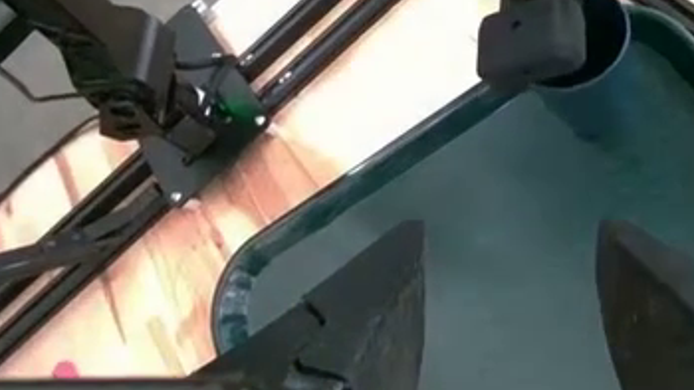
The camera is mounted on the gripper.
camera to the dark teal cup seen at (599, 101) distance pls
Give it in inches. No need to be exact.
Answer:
Approximately 19 in.
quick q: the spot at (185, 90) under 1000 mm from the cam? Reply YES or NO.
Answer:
YES
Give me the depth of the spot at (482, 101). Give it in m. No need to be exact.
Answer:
Roughly 0.53 m.
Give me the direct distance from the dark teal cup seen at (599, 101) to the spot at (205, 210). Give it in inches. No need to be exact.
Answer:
Estimated: 15 in.
